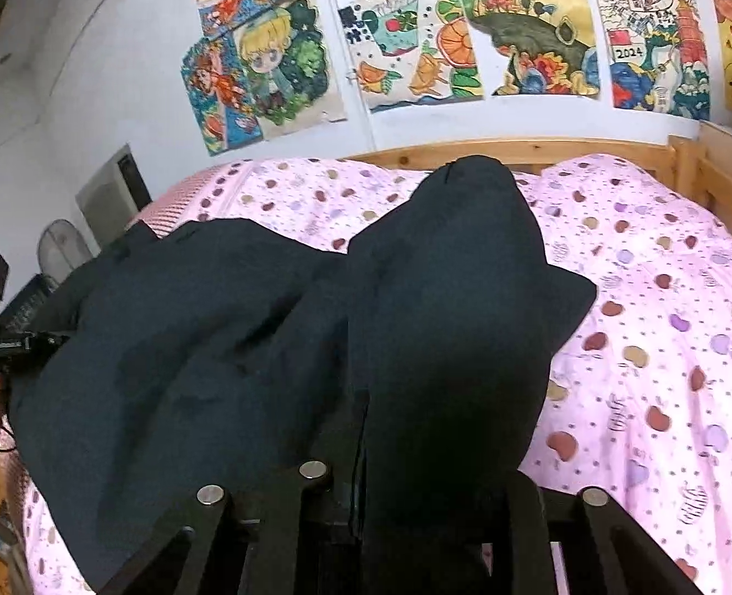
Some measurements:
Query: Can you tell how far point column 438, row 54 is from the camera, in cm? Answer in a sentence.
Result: Point column 438, row 54 appears at a camera distance of 55.8 cm.
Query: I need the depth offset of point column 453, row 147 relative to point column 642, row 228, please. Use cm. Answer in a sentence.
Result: From the camera, point column 453, row 147 is more distant than point column 642, row 228 by 37.5 cm.
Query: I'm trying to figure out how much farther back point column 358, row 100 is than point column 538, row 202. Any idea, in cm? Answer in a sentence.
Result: The front-to-back separation from point column 538, row 202 back to point column 358, row 100 is 31.7 cm.
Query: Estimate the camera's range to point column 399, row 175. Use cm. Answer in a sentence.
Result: Relative to the camera, point column 399, row 175 sits at a depth of 48.9 cm.
